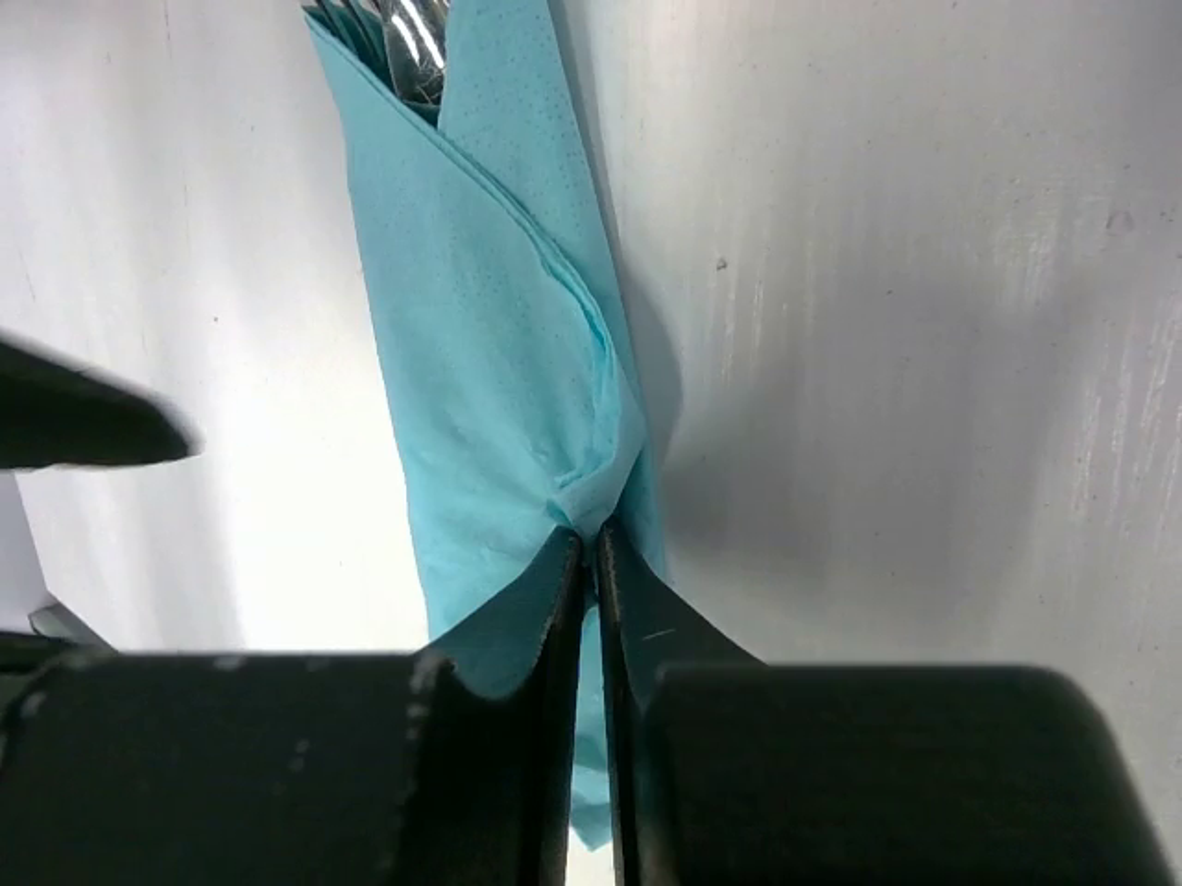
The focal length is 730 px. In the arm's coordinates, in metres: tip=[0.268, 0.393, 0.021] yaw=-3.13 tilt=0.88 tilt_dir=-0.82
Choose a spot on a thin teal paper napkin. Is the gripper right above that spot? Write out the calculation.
Thin teal paper napkin: at (486, 257)
Going straight down, the gripper lands at: (613, 508)
Offset right in the image: about -0.024 m
Offset up in the image: about 0.052 m
Image right, in the arm's axes = (cos(yaw), sin(yaw)) = (cos(-3.13), sin(-3.13)) = (-1.000, -0.012)
Image up, in the arm's axes = (-sin(yaw), cos(yaw)) = (0.012, -1.000)
Move = offset right * image right + offset up * image up = -0.024 * (-1.000, -0.012) + 0.052 * (0.012, -1.000) = (0.025, -0.052) m
New position = tip + move = (0.268, 0.393) + (0.025, -0.052) = (0.293, 0.341) m
Length of the move = sqrt(0.025^2 + (-0.052)^2) = 0.058 m
Lined up (within 0.02 m)? 0.058 >= 0.02, so no
